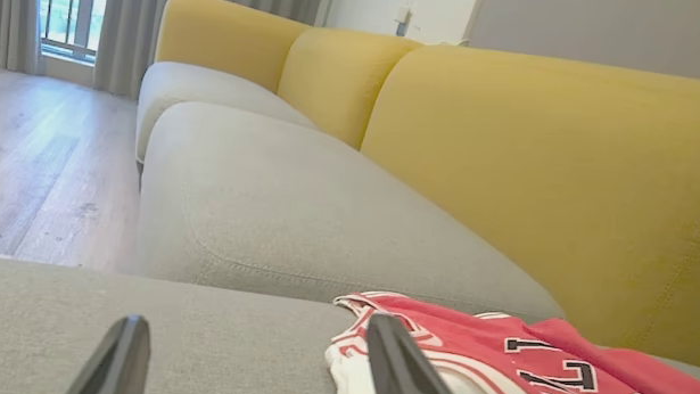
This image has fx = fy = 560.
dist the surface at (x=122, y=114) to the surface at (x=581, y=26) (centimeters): 219
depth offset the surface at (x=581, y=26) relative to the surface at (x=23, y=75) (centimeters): -156
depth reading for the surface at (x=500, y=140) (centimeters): 115
